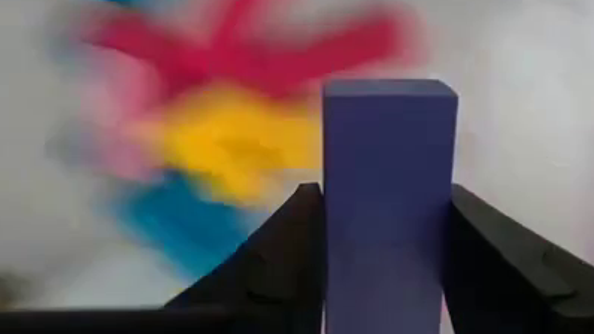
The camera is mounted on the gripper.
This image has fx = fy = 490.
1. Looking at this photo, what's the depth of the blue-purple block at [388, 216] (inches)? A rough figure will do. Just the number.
4
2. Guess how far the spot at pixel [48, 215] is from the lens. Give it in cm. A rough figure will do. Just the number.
39
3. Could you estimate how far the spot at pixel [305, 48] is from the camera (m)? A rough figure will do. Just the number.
0.24
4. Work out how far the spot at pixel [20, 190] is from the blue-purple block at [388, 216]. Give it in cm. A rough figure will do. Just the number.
37
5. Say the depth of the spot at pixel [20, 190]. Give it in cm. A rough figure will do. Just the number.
39
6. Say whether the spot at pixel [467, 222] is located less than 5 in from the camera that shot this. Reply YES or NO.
YES
